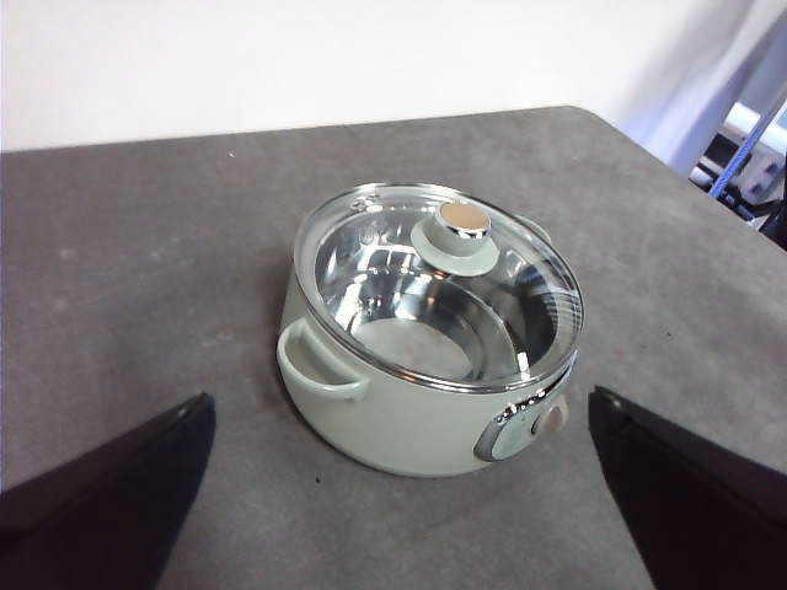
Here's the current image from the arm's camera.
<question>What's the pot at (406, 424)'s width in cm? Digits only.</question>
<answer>22.9</answer>
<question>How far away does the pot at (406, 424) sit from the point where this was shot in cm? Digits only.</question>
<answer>39.5</answer>
